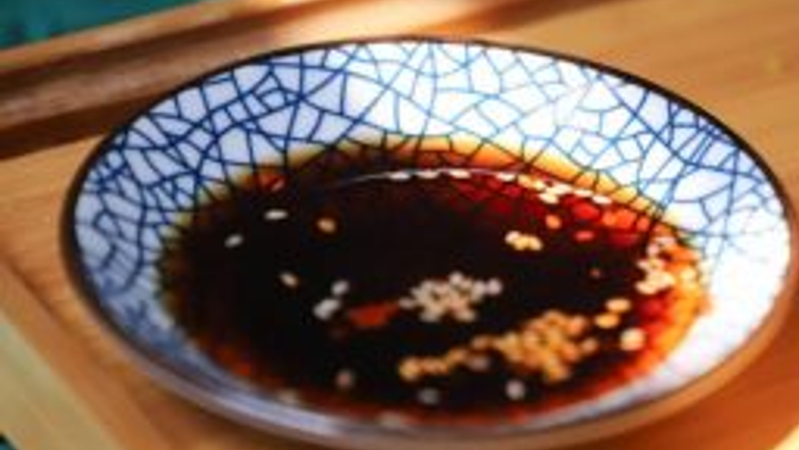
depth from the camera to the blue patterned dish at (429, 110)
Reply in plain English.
The blue patterned dish at (429, 110) sits about 44.9 cm away.
